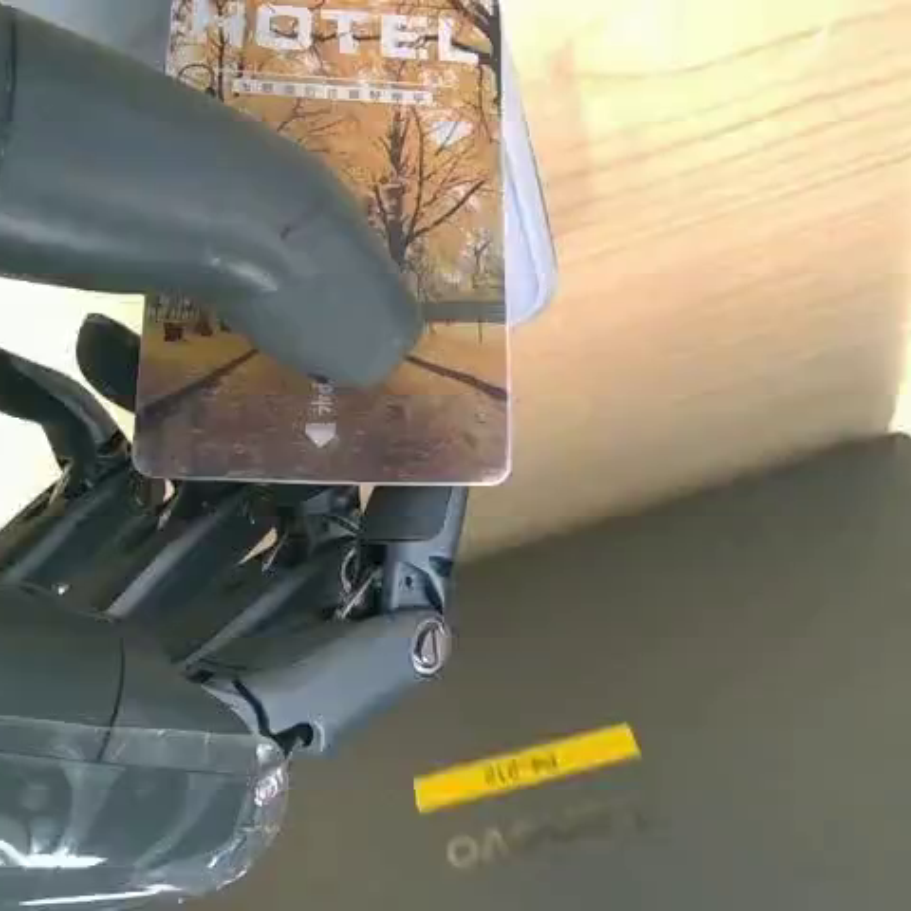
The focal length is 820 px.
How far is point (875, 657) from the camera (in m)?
0.261
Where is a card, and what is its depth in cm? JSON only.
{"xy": [279, 61], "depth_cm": 13.6}
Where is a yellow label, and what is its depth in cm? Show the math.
Location: (587, 750)
Edges: (416, 796), (634, 740)
Size in pixels = sqrt((634 - 416)^2 + (796 - 740)^2) = 225 px
Actual size: about 7.3 cm
Depth = focal length * actual size / size in pixels = 820 * 7.3 / 225 = 26.6 cm
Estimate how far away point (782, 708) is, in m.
0.257
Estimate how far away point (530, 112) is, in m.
0.200
